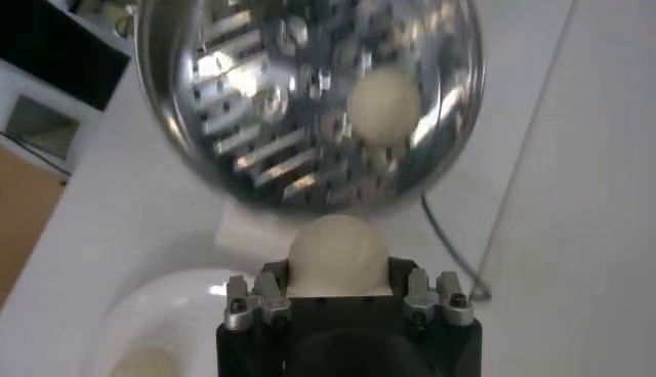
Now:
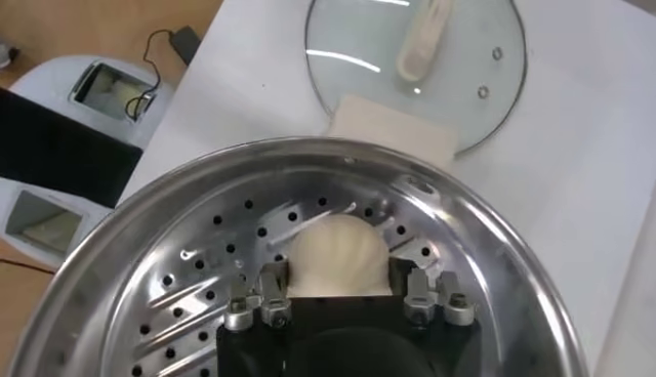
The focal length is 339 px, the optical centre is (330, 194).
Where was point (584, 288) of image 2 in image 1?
[511, 106]
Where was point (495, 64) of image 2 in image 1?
out of view
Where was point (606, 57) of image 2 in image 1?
out of view
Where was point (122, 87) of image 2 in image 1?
[111, 7]
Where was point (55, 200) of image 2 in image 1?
[55, 104]
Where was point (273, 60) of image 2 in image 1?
out of view
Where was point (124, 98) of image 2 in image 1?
[113, 18]
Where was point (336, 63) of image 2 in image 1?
out of view
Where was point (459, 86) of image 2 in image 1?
out of view
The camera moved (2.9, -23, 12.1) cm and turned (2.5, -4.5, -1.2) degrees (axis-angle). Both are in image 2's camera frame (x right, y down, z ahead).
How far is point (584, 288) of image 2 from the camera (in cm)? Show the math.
Same point in image 1: (511, 106)
Lens distortion: small
Without the rotation = (511, 106) rotated by (-2.5, 4.5, 1.2) degrees = (546, 122)
Shift in y = 122 - 288 = -166 px
Pixels from centre = 122 - 194 = -72 px
Depth = (focal length * move down - pixels from centre * move ahead) / shift = (339 * (-23) - (-72) * 12.1) / (-166) = (-7797 - (-871.2)) / (-166) = -6925.8 / (-166) = 41.7 cm
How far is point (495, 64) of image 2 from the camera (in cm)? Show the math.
Same point in image 1: out of view, so can't triangulate
Depth ≈ 43.5 cm
